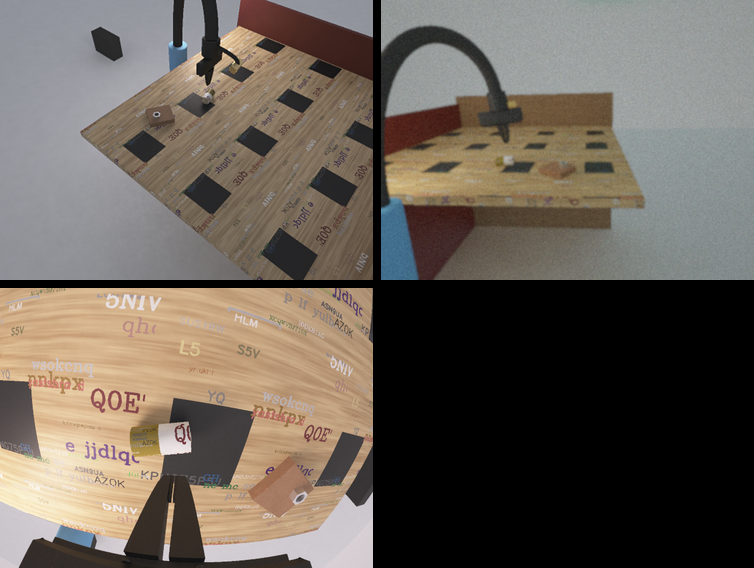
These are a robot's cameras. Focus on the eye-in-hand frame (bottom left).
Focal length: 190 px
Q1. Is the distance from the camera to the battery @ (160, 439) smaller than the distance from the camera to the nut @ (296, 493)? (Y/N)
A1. Y

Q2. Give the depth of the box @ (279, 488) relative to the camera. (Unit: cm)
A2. Maybe 24.2cm.

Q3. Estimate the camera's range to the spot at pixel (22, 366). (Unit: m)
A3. I'd estimate 0.160m.

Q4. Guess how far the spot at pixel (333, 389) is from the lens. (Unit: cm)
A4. Roughly 20.4cm.

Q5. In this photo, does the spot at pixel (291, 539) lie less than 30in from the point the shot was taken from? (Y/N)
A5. N

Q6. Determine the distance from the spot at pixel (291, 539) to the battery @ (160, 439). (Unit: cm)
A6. About 254.1cm.

